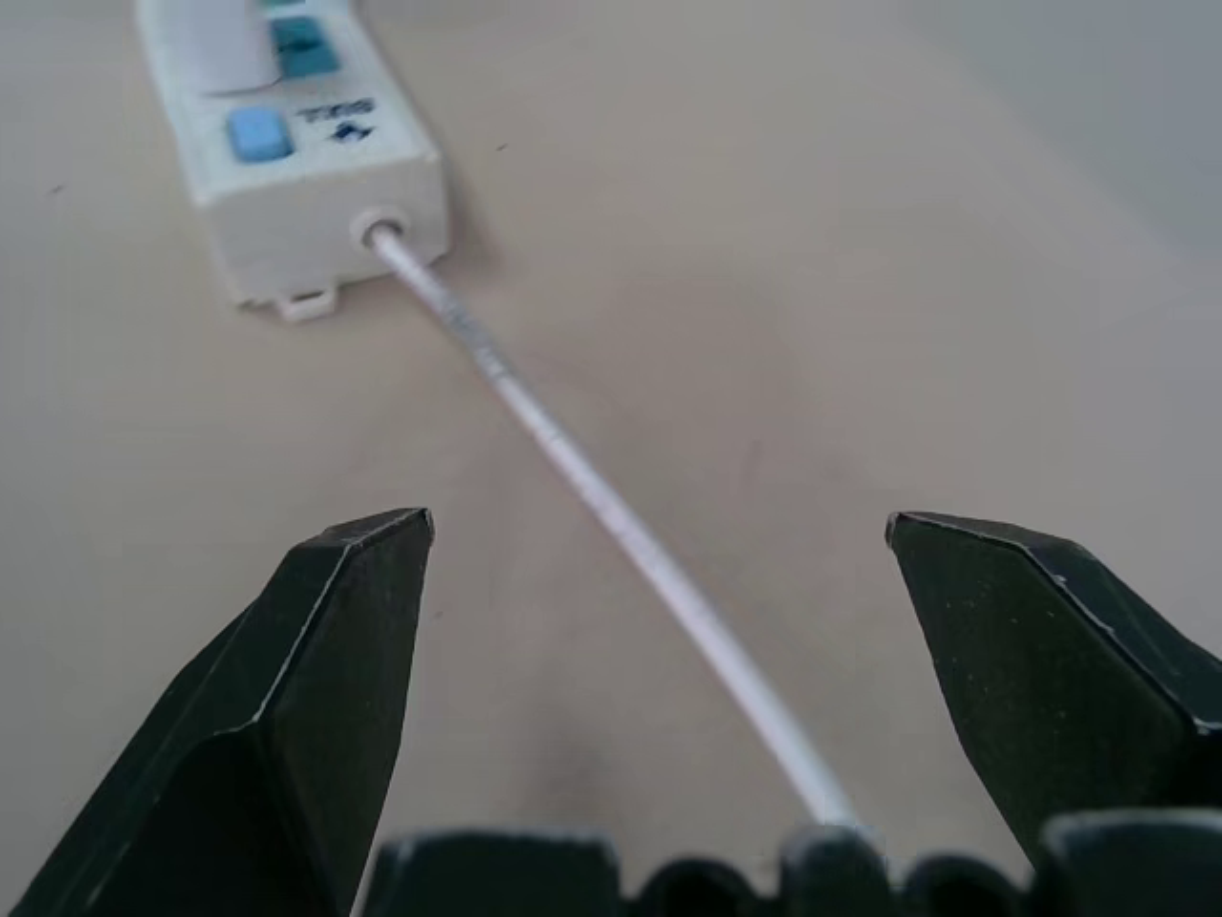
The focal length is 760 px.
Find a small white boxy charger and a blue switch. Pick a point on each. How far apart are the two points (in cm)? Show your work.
Small white boxy charger: at (308, 148), depth ≈ 18.6 cm
Blue switch: at (260, 138), depth ≈ 18.0 cm
Gap in the image plane ≈ 1.0 cm
Depth gap = 18.6 − 18.0 = 0.6 cm
Total distance = √(gap in the image plane² + depth gap²) = √(1.0² + 0.6²) = 1.2 cm
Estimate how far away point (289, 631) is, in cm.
6.5
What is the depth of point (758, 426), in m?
0.19
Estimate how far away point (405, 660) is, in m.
0.09
